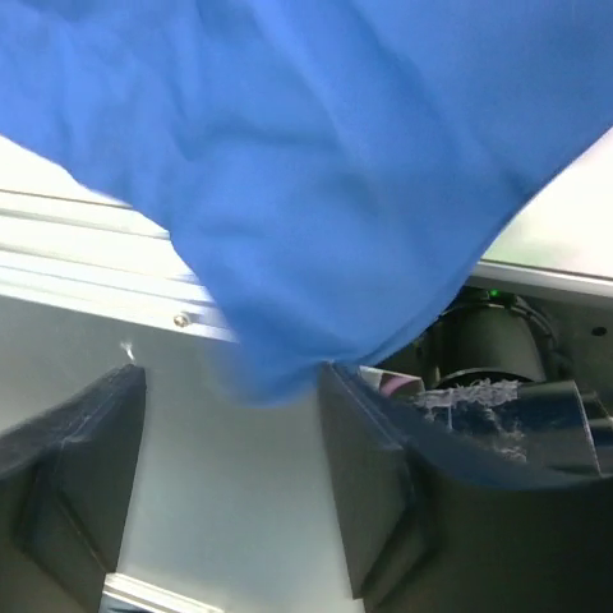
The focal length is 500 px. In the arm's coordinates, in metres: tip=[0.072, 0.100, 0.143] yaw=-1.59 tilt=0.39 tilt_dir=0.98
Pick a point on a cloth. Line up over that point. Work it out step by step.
Cloth: pixel (332, 153)
Going straight down, the gripper lands at: (307, 201)
Error right in the picture ≈ 0.009 m
Error up in the picture ≈ 0.022 m
Picture right, in the arm's axes = (cos(yaw), sin(yaw)) = (cos(-1.59), sin(-1.59)) = (-0.019, -1.000)
Picture up, in the arm's axes = (-sin(yaw), cos(yaw)) = (1.000, -0.019)
Move = error right * picture right + error up * picture up = 0.009 * (-0.019, -1.000) + 0.022 * (1.000, -0.019) = (0.022, -0.009) m
New position = tip + move = (0.072, 0.100) + (0.022, -0.009) = (0.094, 0.091) m
Length of the move = sqrt(0.022^2 + (-0.009)^2) = 0.024 m
Already lined up (within 0.02 m)? 0.024 >= 0.02, so no
